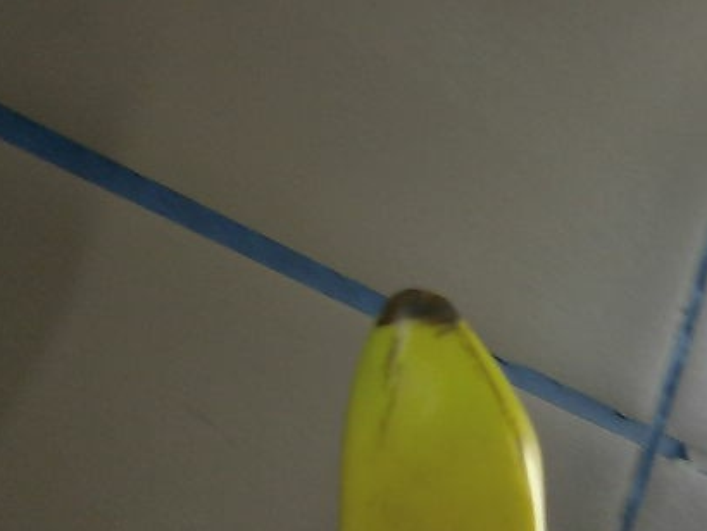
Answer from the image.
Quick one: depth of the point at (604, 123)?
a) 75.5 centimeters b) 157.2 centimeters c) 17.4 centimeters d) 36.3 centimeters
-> d
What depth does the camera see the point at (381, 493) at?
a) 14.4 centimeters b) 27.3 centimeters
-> a
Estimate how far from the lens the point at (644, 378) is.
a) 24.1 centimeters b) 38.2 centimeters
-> b
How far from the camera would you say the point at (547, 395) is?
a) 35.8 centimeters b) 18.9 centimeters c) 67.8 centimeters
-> a
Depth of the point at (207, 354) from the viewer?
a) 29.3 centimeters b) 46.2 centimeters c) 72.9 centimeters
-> a
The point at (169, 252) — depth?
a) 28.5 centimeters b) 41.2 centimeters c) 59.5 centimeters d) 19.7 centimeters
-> a
